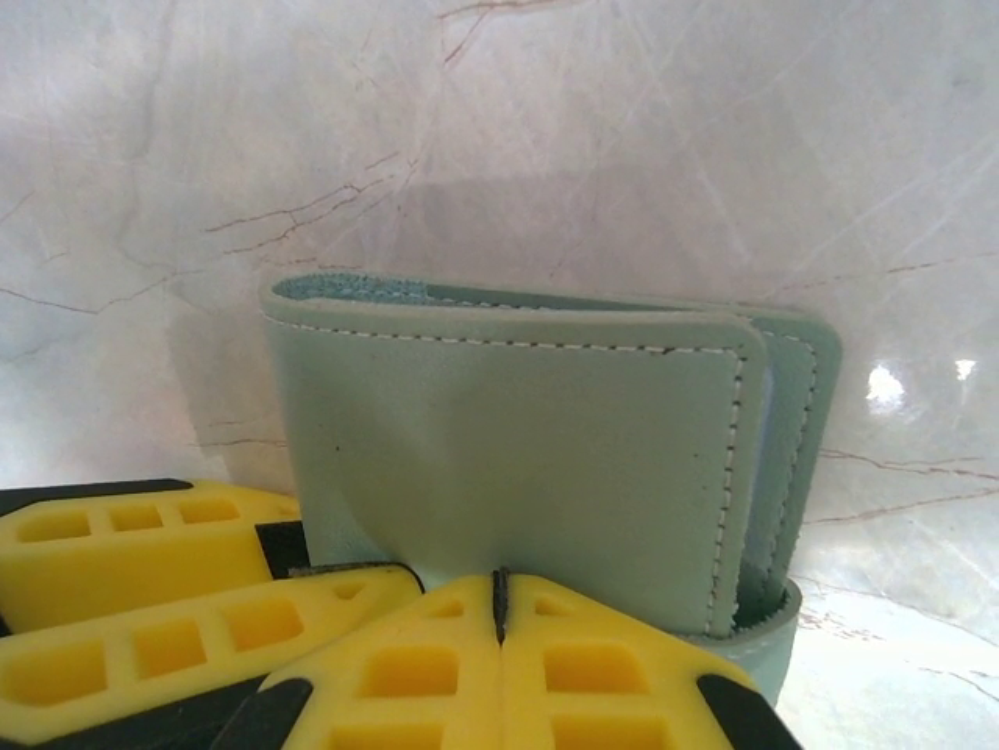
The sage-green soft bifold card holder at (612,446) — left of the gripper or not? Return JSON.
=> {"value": false}
